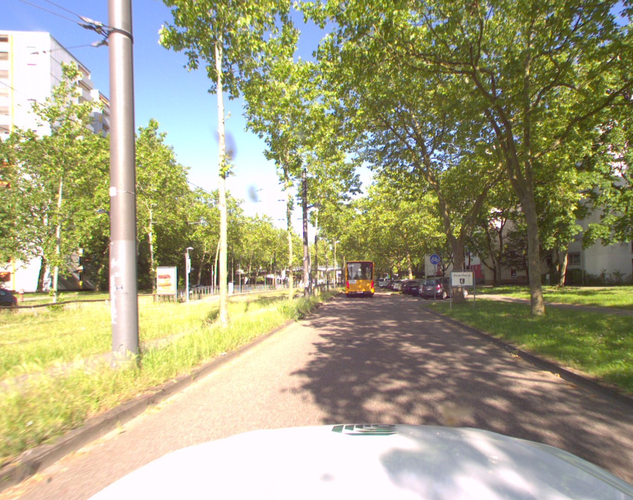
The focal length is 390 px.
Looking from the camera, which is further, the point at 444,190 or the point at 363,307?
the point at 444,190

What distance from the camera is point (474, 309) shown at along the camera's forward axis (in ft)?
46.6

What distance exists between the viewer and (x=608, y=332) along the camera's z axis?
309 inches

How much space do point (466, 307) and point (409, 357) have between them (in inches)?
371

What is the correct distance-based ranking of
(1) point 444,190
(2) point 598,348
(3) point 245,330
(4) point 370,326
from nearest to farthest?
1. (2) point 598,348
2. (3) point 245,330
3. (4) point 370,326
4. (1) point 444,190

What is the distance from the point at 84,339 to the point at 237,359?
12.3ft

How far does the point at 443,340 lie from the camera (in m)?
8.95

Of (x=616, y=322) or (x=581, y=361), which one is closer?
(x=581, y=361)

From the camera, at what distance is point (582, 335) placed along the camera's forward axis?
7.66 metres

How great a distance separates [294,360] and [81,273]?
66.5 m

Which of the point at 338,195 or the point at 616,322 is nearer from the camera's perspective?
the point at 616,322

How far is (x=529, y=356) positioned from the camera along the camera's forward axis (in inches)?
260

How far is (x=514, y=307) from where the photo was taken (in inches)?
567

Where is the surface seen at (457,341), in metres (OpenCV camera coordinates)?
(3.38, 2.13, 8.81)

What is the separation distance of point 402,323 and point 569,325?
4.99 metres

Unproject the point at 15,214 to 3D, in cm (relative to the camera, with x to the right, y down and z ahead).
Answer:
(-3319, -372, 4786)

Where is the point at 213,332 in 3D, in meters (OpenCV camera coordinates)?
(-2.11, 1.72, 8.35)

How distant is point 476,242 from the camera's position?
47.4 metres

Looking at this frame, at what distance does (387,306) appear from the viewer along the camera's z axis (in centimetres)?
2091

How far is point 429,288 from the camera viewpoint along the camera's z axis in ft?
87.1

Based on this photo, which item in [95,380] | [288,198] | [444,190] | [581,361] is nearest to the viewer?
[95,380]

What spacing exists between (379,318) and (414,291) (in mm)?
19580

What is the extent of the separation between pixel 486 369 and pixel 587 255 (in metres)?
36.4
